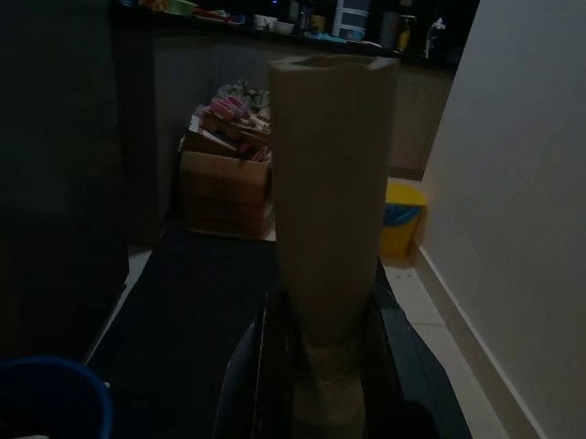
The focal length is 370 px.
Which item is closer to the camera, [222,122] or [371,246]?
[371,246]

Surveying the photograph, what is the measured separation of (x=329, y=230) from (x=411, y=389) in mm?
31

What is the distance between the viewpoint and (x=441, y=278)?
123.5cm

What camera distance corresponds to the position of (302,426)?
0.096 metres

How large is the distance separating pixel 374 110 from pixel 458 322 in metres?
1.192

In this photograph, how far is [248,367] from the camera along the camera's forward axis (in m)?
0.070

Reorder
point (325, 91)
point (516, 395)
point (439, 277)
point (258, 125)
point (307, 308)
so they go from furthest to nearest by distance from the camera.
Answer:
point (258, 125) → point (439, 277) → point (516, 395) → point (307, 308) → point (325, 91)

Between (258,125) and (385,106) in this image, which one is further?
(258,125)

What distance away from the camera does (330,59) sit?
6.6 centimetres

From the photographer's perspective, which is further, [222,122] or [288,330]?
[222,122]

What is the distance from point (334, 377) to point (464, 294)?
1141mm

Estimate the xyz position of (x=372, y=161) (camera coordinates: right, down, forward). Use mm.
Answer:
(14, -10, 67)

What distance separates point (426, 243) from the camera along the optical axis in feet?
4.500

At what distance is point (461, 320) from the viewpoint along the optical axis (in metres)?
1.090

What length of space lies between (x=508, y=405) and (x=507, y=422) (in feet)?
0.121

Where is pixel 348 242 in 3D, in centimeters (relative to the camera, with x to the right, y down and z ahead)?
(1.1, 0.5, 7.2)

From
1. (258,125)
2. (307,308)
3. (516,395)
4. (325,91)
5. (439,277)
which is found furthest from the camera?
(258,125)

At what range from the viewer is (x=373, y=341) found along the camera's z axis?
0.261 ft

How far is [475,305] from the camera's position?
104.7cm

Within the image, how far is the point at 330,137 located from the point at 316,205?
0.041 ft

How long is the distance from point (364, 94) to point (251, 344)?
0.168 feet

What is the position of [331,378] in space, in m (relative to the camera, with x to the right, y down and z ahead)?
(0.010, 0.040, 0.092)

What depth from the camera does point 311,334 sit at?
0.085 m
